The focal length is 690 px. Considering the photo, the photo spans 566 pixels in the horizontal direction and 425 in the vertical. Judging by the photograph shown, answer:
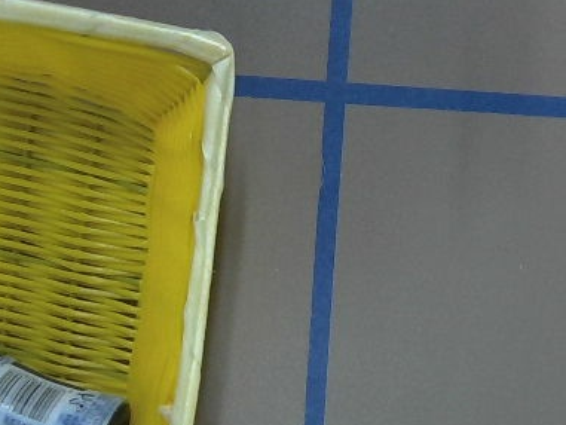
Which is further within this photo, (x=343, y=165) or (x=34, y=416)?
(x=343, y=165)

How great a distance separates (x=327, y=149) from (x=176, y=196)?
0.277 ft

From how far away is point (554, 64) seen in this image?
33.4 centimetres

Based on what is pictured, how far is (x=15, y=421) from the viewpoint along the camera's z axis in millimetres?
290

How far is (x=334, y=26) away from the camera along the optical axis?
1.102ft

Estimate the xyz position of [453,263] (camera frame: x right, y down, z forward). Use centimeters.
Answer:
(8.5, 2.5, 33.5)

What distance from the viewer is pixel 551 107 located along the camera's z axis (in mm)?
334

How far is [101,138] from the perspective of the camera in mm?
330

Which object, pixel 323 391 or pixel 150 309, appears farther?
pixel 323 391

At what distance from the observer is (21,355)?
33.4cm

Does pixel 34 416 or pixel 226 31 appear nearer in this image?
pixel 34 416

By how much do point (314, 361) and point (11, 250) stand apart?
155mm

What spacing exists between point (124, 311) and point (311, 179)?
4.33 inches

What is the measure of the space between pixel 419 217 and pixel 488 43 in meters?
0.09

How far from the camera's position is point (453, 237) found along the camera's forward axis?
33.5cm

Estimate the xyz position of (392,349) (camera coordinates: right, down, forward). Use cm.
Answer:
(5.5, 6.9, 33.6)

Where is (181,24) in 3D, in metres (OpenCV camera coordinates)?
(-0.047, -0.089, 0.337)

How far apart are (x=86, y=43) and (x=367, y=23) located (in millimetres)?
135

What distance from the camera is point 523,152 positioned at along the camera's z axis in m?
0.33

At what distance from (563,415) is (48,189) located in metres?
0.28

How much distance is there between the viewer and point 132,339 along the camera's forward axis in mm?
330
